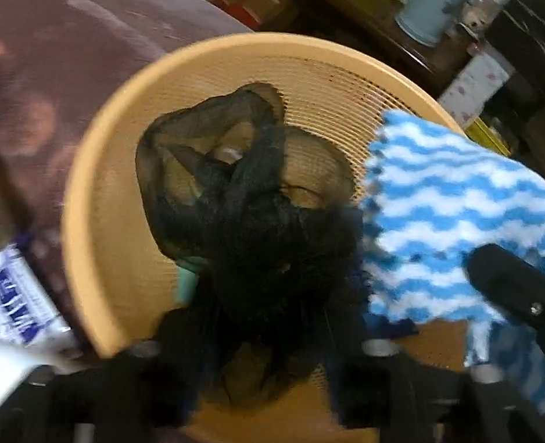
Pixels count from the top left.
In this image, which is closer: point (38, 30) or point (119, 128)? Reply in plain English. Point (119, 128) is nearer the lens.
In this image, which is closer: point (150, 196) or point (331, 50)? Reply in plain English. Point (150, 196) is nearer the lens.
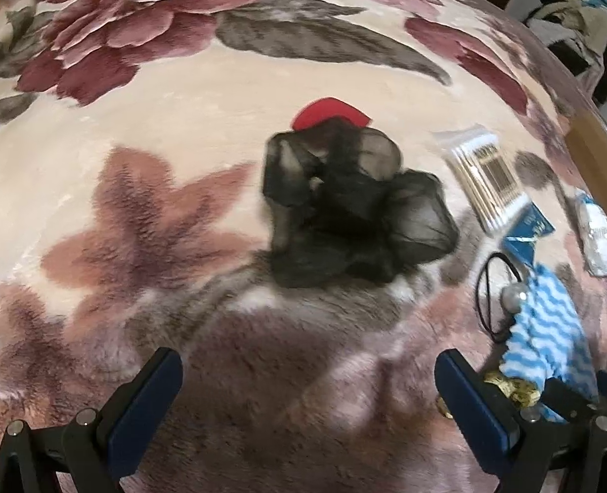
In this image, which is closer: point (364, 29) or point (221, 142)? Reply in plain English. Point (221, 142) is nearer the lens.
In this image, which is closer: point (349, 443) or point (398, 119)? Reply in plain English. Point (349, 443) is nearer the lens.
